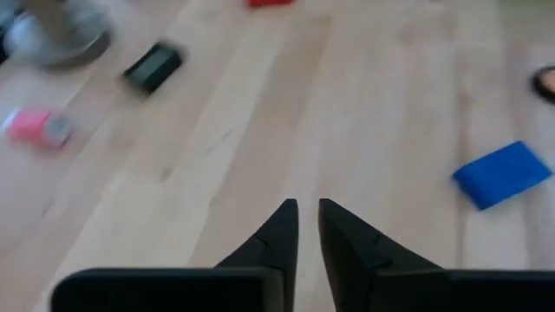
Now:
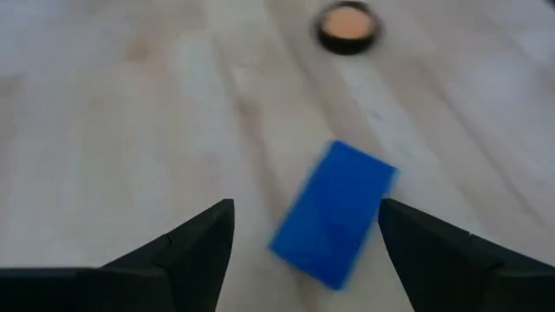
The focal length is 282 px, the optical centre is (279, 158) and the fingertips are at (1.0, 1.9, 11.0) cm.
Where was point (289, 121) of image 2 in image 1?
[489, 121]
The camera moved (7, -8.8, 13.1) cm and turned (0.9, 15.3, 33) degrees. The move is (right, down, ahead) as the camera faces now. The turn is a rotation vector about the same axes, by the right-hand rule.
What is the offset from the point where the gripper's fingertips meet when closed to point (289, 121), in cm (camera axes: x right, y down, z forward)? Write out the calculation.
Same point in image 1: (489, 121)
Lens distortion: small
With the camera's turn undone = (489, 121) rotated by (-0.9, -15.3, -33) degrees = (349, 55)
Shift in y = 55 - 121 = -66 px
Pixels from centre = 55 - 158 = -103 px
Depth = (focal length · move down - pixels from centre · move ahead) / shift = (282 · (-8.8) - (-103) · 13.1) / (-66) = (-2481.6 - (-1349.3)) / (-66) = -1132.3 / (-66) = 17.2 cm
Right of the camera = (x - centre x) · depth / focal length = (289 - 279) · 17.2 / 282 = 0.6 cm
Down from the camera = (y - centre y) · depth / focal length = (121 - 158) · 17.2 / 282 = -2.3 cm
From the fingertips = (right, down, depth) - fingertips = (0.6, -2.3, 17.2) - (1.0, 1.9, 11.0) = (-0.4, -4.2, 6.2) cm
Between the fingers? no
